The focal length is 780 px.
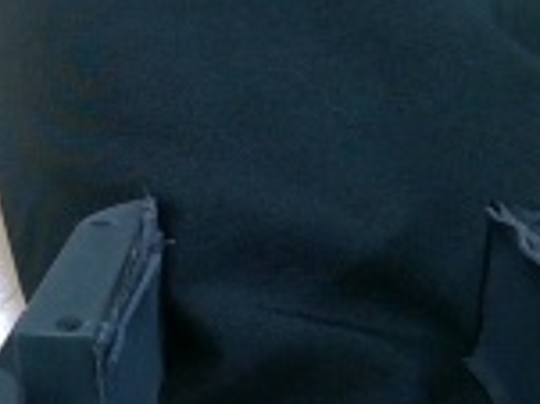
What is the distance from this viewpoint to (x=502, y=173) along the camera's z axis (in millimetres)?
127

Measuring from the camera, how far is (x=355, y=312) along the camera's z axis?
11.6 cm

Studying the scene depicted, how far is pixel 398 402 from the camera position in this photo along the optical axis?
111 millimetres

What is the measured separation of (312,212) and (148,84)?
36 millimetres

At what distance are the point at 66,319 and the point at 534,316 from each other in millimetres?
54

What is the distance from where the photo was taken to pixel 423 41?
0.14 metres

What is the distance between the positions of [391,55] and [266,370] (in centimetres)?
5.8

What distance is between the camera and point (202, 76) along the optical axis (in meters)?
0.13

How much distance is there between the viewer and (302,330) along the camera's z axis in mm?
110

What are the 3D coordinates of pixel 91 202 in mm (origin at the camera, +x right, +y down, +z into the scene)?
(-29, 0, 125)

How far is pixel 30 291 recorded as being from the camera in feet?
0.44

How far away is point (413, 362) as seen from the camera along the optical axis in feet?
0.38

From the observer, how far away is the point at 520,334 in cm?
9.5

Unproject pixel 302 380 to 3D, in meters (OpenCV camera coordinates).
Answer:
(0.004, 0.025, 0.109)

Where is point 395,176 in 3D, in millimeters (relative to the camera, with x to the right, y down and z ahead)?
(20, -4, 123)

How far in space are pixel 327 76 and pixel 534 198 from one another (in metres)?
0.04

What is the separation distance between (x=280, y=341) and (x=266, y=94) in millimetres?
42
